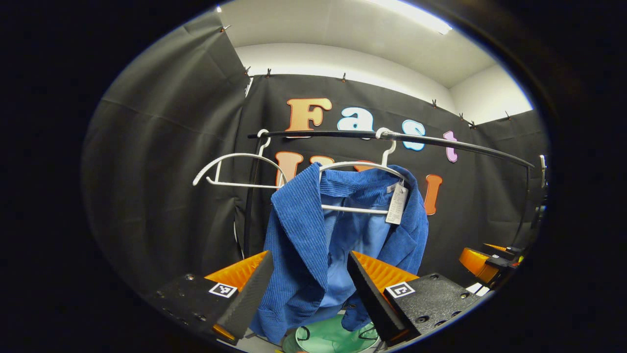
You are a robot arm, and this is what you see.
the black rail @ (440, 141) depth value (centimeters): 24.5
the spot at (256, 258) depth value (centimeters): 12.2
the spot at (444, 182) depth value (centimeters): 78.4
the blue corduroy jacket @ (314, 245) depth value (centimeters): 20.3
